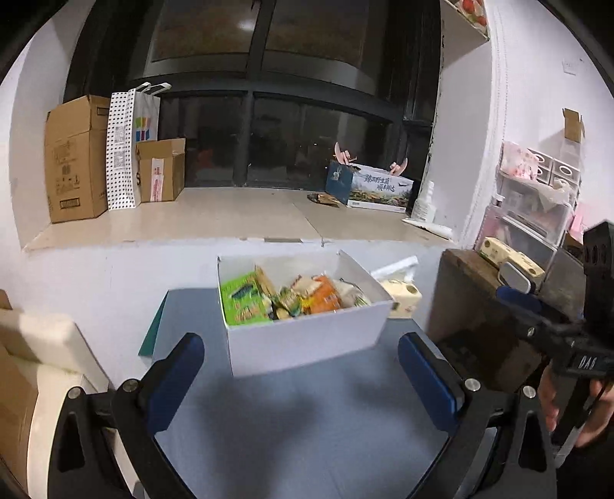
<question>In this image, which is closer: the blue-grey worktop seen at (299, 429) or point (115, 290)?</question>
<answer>blue-grey worktop seen at (299, 429)</answer>
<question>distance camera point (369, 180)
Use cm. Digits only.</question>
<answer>84.6</answer>
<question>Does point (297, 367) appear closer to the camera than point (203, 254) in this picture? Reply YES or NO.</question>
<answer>YES</answer>
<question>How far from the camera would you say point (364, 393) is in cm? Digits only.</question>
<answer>34.9</answer>
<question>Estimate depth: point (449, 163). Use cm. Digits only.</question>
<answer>72.5</answer>
